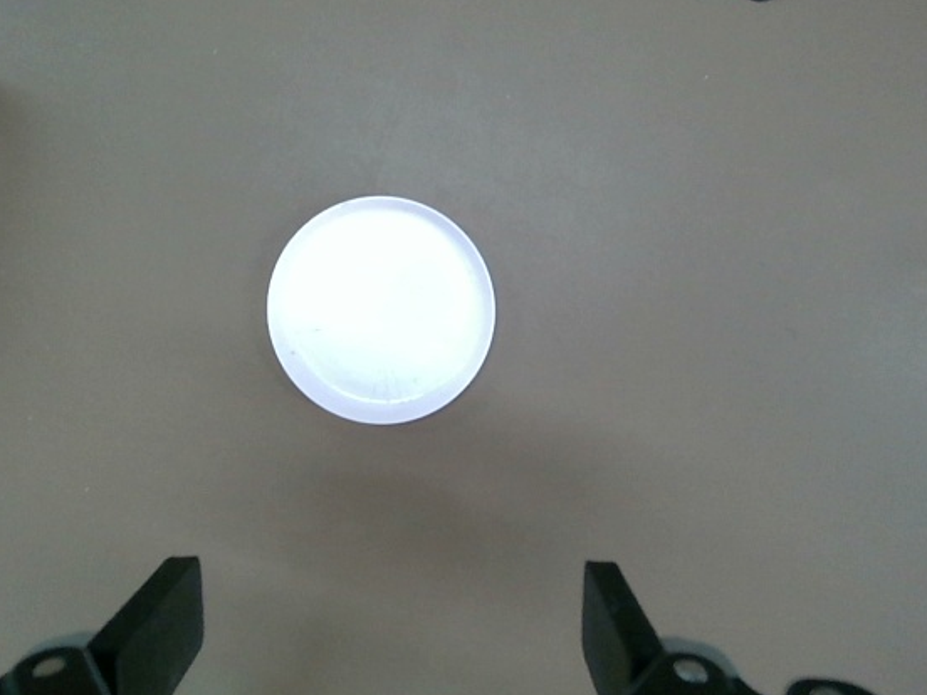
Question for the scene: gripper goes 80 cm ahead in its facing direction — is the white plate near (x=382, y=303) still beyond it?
No
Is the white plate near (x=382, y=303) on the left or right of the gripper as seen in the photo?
Left
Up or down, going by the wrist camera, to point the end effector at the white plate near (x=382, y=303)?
Up
